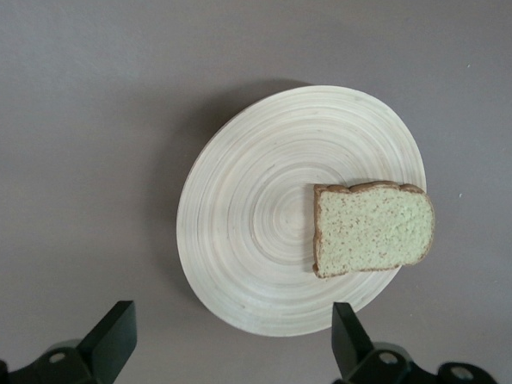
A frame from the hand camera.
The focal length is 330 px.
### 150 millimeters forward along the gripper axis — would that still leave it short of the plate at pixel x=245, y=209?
Yes.

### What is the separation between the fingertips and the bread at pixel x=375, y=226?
287 millimeters.

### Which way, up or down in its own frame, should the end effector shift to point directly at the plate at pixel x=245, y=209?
Up.

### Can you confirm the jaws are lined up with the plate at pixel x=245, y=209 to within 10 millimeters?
No.

